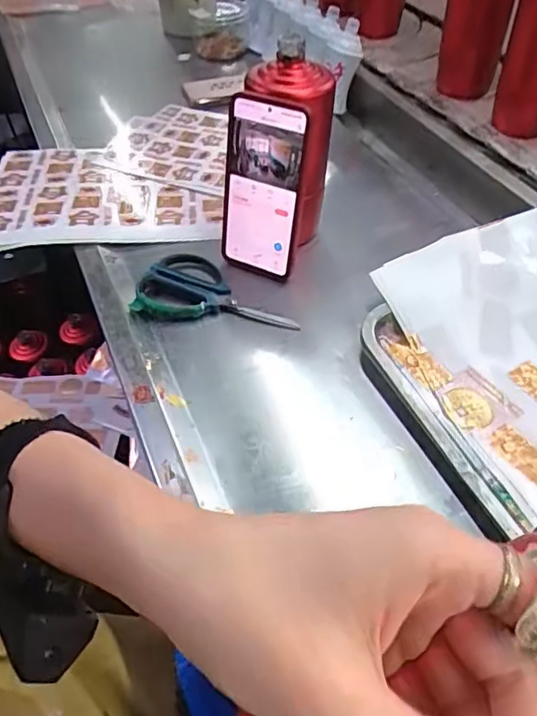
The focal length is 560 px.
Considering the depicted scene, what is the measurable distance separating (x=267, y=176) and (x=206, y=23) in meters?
0.647

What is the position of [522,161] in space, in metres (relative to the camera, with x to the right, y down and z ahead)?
(0.316, -0.244, 0.694)

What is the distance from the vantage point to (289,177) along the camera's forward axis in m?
0.518

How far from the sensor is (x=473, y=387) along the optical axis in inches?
18.85

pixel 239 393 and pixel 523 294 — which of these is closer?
pixel 239 393

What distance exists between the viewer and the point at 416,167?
74.7 cm

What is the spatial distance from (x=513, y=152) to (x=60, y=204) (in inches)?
22.28

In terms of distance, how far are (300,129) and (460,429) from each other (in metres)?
0.292

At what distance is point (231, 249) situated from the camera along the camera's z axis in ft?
1.925

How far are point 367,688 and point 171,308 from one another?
0.431 metres

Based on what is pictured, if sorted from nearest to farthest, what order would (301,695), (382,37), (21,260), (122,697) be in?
(301,695) → (122,697) → (382,37) → (21,260)

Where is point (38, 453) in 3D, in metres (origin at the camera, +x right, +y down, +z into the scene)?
(-0.096, 0.040, 0.233)

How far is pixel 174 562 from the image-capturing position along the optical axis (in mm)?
164

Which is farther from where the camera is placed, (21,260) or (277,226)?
(21,260)

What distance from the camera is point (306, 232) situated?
0.615 metres

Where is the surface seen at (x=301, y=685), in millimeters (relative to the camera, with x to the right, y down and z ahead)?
(9, 89, 152)

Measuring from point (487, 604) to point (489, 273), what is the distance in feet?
1.441

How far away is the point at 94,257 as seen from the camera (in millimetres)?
606

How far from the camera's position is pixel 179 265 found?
57.9cm

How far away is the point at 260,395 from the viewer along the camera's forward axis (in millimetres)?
482

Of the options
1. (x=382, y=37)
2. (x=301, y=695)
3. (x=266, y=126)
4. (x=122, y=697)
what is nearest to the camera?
(x=301, y=695)

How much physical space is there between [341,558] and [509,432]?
0.330 meters
